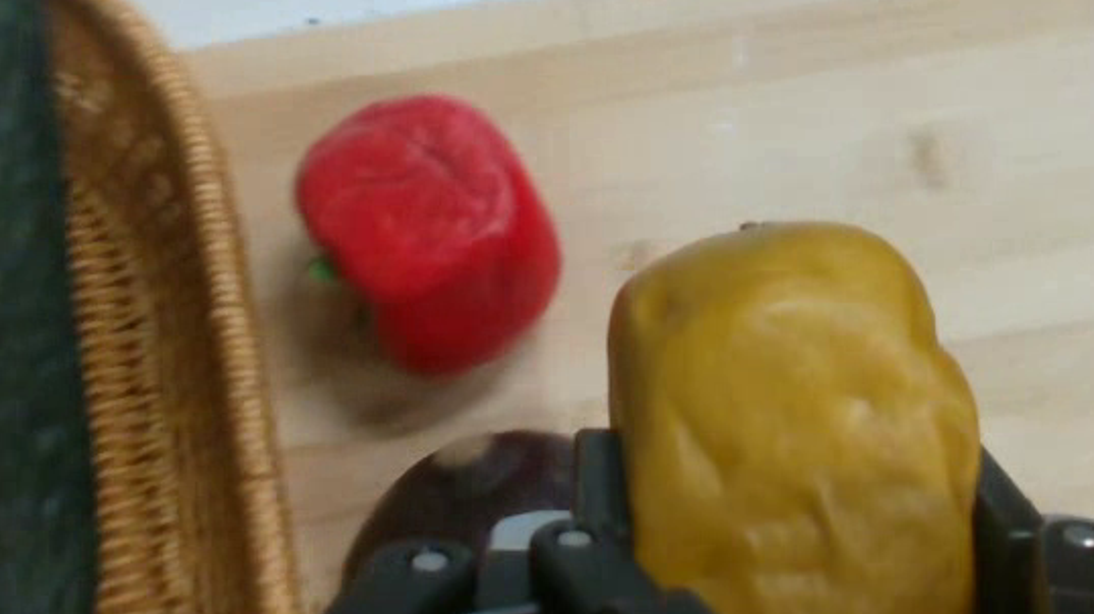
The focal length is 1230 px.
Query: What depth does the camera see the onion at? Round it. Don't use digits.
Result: thirty-one centimetres
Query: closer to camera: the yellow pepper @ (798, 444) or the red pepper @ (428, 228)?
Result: the yellow pepper
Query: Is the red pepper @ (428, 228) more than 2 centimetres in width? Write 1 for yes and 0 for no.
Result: 1
